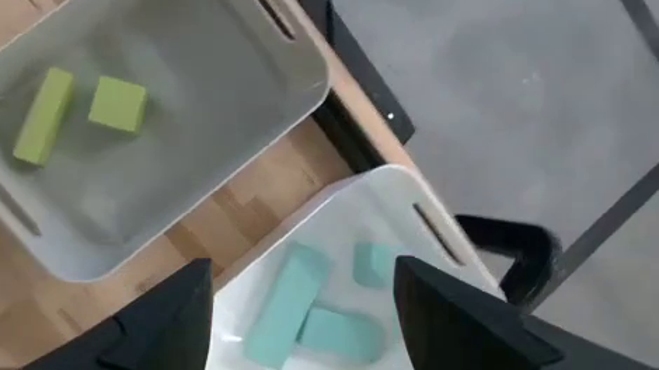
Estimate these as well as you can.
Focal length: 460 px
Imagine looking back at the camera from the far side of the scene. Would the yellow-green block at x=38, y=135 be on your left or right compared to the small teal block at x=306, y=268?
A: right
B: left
A
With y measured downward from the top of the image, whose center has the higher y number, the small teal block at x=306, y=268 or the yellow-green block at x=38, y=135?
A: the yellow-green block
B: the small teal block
B
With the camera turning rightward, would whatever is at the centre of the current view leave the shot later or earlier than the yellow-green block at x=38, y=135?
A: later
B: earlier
A
